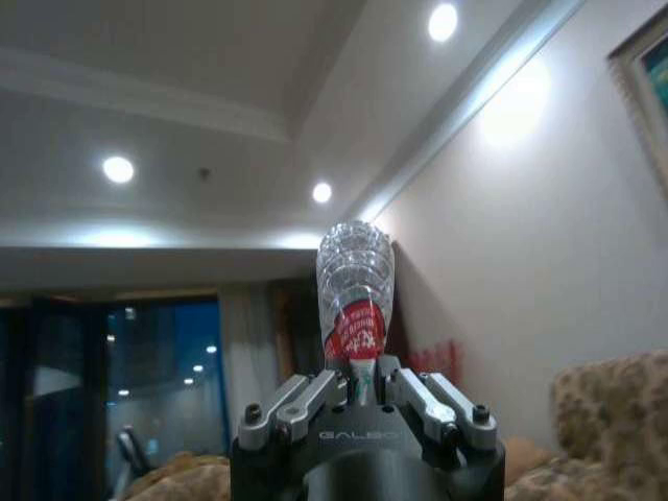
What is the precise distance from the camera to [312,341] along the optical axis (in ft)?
11.778

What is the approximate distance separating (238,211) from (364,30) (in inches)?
66.89

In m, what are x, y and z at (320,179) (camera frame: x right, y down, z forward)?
(-0.146, -0.523, 3.049)

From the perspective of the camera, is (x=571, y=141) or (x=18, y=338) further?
(x=18, y=338)

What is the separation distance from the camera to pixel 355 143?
9.114 ft

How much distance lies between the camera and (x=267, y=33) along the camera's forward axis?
1918 millimetres

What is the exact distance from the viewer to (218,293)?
404.3 cm

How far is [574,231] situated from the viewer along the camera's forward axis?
1.875 m

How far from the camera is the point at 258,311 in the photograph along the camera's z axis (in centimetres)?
413.7

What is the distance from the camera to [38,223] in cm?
246.8

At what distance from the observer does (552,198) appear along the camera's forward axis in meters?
1.976

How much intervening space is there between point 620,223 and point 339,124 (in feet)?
5.799

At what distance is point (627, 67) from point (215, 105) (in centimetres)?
229.6

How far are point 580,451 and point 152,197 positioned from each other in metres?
2.970

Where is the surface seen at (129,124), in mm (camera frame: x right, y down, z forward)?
(-1253, -599, 2036)

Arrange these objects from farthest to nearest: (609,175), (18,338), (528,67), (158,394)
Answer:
1. (158,394)
2. (18,338)
3. (528,67)
4. (609,175)

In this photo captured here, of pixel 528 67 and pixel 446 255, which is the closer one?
pixel 528 67
